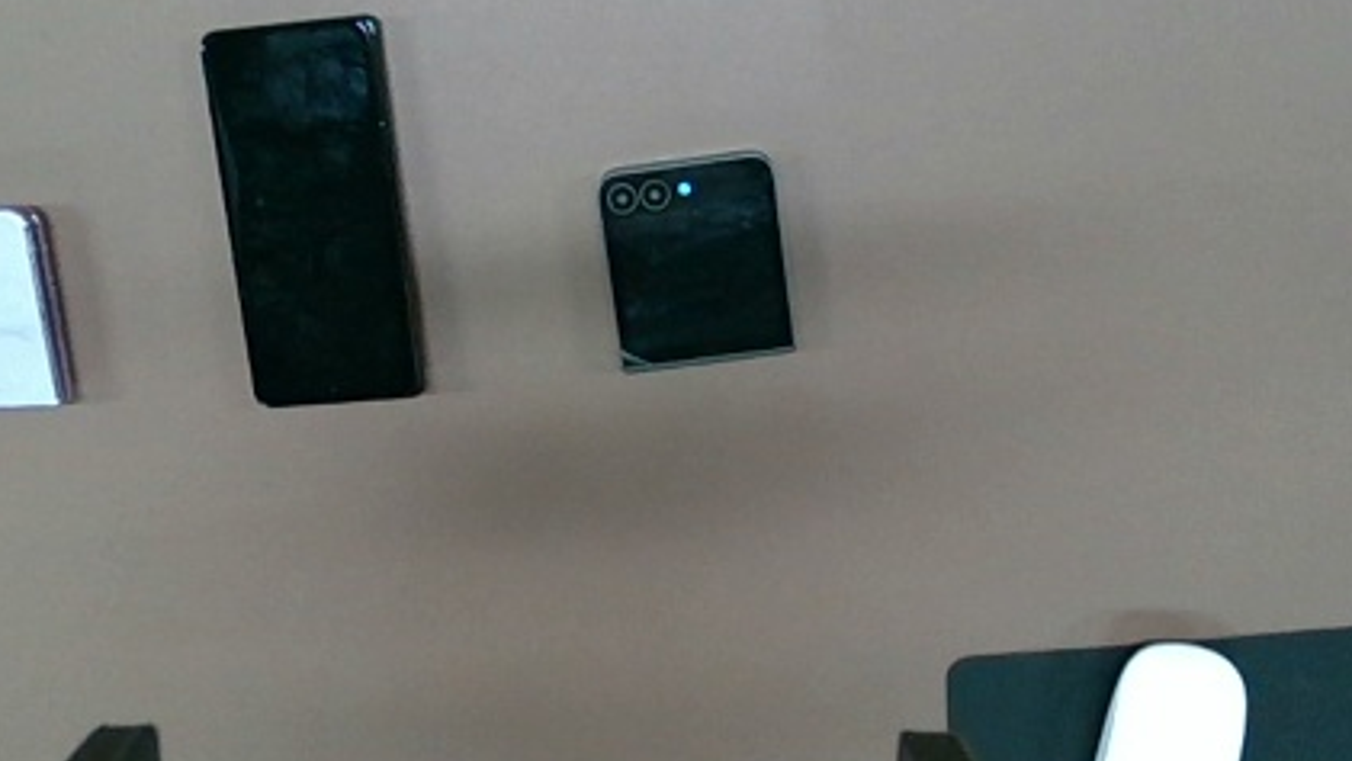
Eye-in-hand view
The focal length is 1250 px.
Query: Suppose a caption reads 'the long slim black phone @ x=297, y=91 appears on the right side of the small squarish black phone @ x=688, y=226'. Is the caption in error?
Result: yes
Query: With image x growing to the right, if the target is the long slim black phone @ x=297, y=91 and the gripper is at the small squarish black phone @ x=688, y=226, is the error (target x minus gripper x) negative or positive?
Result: negative
